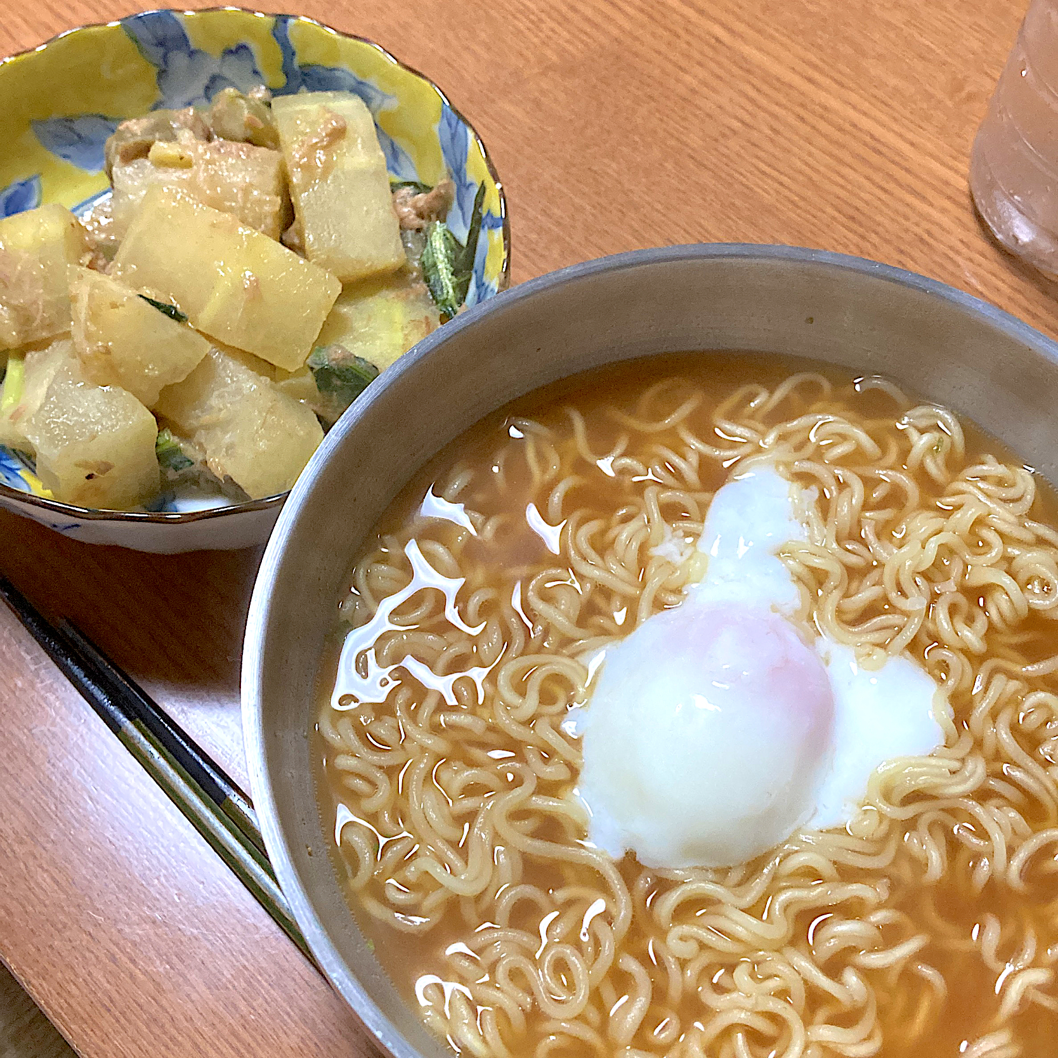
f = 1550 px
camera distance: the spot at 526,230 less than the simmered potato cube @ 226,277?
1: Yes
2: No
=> 2
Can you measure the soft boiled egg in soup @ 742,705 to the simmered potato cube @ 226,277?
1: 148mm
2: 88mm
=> 1
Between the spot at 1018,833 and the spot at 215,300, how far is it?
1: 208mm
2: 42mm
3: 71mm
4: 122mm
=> 1
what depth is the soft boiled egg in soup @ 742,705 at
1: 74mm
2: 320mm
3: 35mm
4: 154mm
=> 2
